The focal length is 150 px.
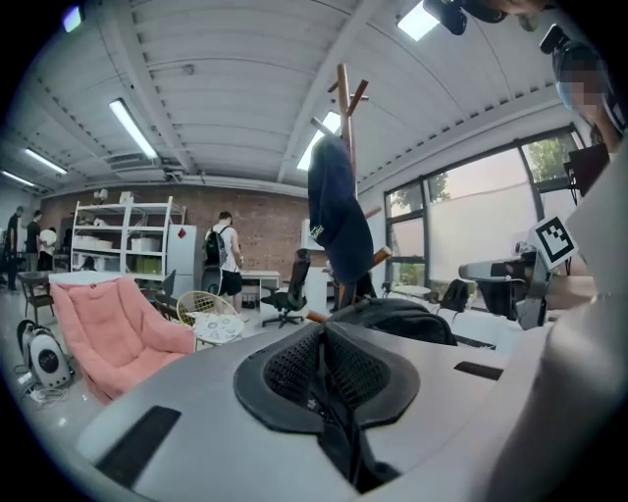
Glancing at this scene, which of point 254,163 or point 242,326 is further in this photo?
point 254,163

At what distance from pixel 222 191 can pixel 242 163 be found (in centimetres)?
80.0

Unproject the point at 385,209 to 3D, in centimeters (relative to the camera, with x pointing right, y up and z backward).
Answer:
(145.2, 88.8, -301.0)

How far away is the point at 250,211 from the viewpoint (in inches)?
120.78

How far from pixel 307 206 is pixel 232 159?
6.515 ft

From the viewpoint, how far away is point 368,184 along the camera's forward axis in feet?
10.273

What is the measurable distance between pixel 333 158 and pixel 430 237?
9.298 ft

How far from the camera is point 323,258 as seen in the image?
3.595 metres

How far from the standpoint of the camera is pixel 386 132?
1757 millimetres

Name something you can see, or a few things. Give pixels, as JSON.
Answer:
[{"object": "black backpack strap", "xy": [345, 445]}]

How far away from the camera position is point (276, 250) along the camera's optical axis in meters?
3.274

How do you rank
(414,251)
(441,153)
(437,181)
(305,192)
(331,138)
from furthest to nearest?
1. (305,192)
2. (414,251)
3. (437,181)
4. (441,153)
5. (331,138)

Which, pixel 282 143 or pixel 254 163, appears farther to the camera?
pixel 254 163

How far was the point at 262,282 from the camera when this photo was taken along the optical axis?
2.614 metres

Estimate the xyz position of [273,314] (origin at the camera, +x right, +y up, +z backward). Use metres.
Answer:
(-0.793, -1.135, -2.440)

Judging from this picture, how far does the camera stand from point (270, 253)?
10.554 ft

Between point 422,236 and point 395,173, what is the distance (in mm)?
1326

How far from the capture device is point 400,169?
2.330 m
